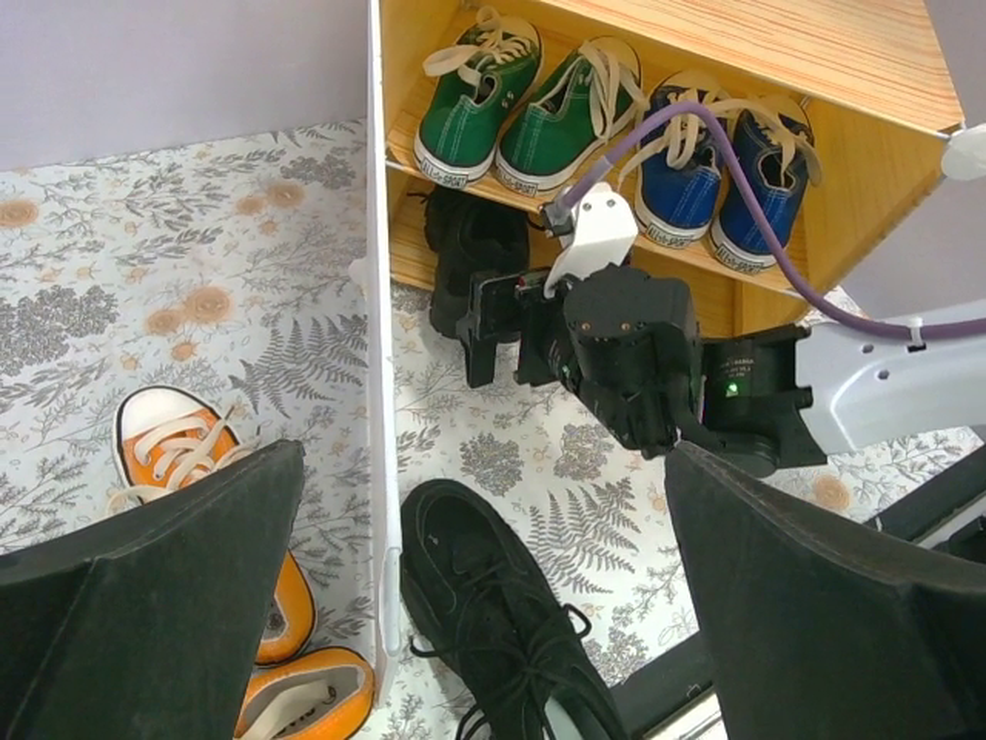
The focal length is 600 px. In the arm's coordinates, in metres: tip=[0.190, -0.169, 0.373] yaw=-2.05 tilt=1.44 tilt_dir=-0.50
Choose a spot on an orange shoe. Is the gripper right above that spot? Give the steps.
Orange shoe: pixel (316, 697)
Going straight down, the gripper lands at: (394, 656)
Gap right in the picture ≈ -0.051 m
Gap up in the picture ≈ -0.031 m
Picture right, in the arm's axes = (cos(yaw), sin(yaw)) = (cos(-2.05), sin(-2.05)) = (-0.461, -0.887)
Picture up, in the arm's axes = (-sin(yaw), cos(yaw)) = (0.887, -0.461)
Move = gap right × picture right + gap up × picture up = -0.051 × (-0.461, -0.887) + (-0.031) × (0.887, -0.461) = (-0.004, 0.060) m
Target = tip + move = (0.190, -0.169) + (-0.004, 0.060) = (0.186, -0.109) m
Length of the move = √((-0.004)² + 0.060²) = 0.060 m
Lined up (within 0.02 m)? 0.060 ≥ 0.02, so no
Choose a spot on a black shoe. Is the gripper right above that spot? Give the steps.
Black shoe: pixel (478, 235)
Going straight down, the gripper lands at: (394, 656)
Gap right in the picture ≈ 0.038 m
Gap up in the picture ≈ 0.345 m
Picture right, in the arm's axes = (cos(yaw), sin(yaw)) = (cos(-2.05), sin(-2.05)) = (-0.461, -0.887)
Picture up, in the arm's axes = (-sin(yaw), cos(yaw)) = (0.887, -0.461)
Move = gap right × picture right + gap up × picture up = 0.038 × (-0.461, -0.887) + 0.345 × (0.887, -0.461) = (0.288, -0.193) m
Target = tip + move = (0.190, -0.169) + (0.288, -0.193) = (0.478, -0.362) m
Length of the move = √(0.288² + (-0.193)²) = 0.347 m
Lined up (within 0.02 m)? 0.347 ≥ 0.02, so no
